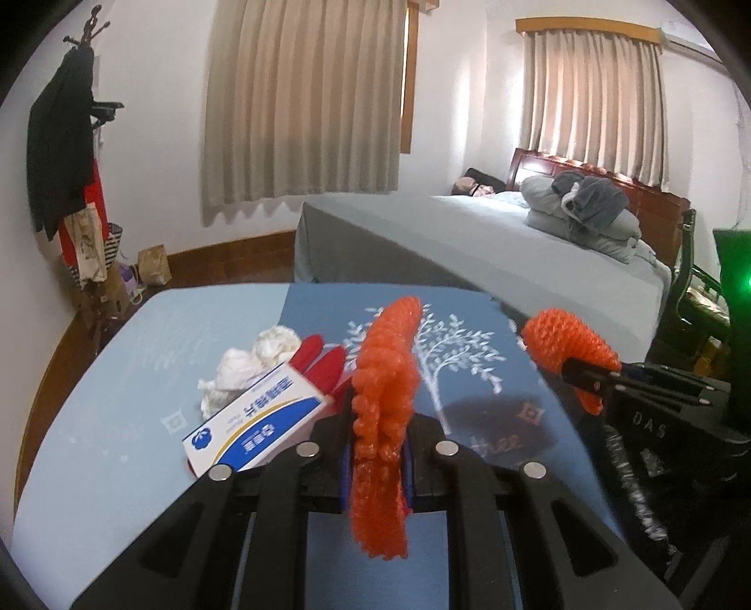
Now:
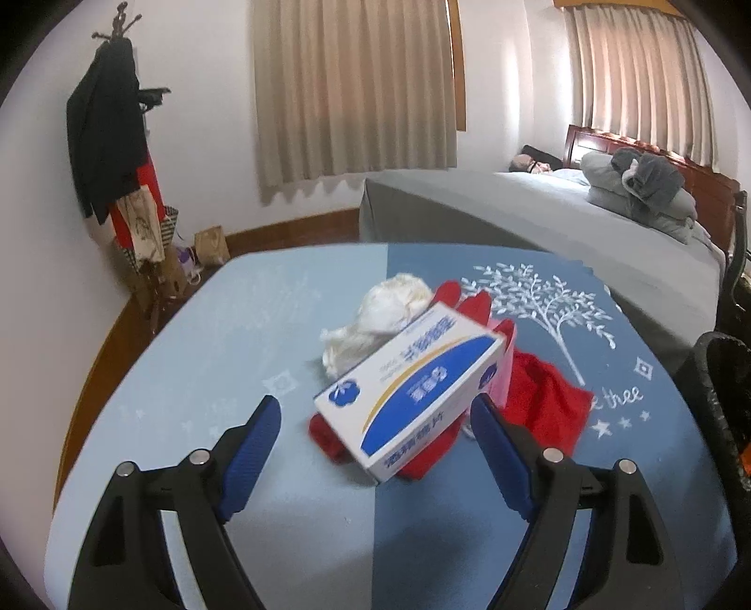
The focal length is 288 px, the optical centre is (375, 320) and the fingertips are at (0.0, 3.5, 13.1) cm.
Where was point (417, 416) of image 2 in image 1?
[246, 463]
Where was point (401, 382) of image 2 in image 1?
[239, 435]
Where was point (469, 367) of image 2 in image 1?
[292, 426]
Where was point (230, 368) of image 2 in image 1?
[139, 405]
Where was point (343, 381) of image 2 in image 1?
[203, 428]
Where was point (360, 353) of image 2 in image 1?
[219, 404]
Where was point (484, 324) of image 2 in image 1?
[322, 383]
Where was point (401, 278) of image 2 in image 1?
[275, 331]
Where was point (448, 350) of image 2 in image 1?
[278, 410]
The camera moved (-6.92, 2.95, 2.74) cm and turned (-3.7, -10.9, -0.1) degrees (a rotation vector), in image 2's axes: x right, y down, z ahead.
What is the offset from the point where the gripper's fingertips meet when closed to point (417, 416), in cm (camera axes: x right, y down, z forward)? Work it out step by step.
Match in image 1: (246, 463)
Lens distortion: too large to triangulate
Depth by eye ~ 13.4 cm
Right of the camera ~ 2.0 cm
Down from the camera ~ 4.7 cm
Offset = (right, down, depth) - fingertips = (2.0, 4.7, 13.4) - (0.0, 3.5, 13.1) = (2.0, 1.2, 0.3) cm
Is that point where the fingertips would close? maybe
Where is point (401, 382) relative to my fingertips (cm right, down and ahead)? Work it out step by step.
Match in image 1: (239, 435)
Lens distortion: too large to triangulate
Depth by eye ~ 15.1 cm
Right of the camera = (x - centre x) * depth / focal length = (401 - 375) * 15.1 / 288 = 1.4 cm
Down from the camera = (y - centre y) * depth / focal length = (382 - 320) * 15.1 / 288 = 3.3 cm
Offset = (right, down, depth) - fingertips = (1.4, 3.3, 15.1) - (0.0, 3.5, 13.1) = (1.4, -0.2, 2.0) cm
Is that point where the fingertips would close? no
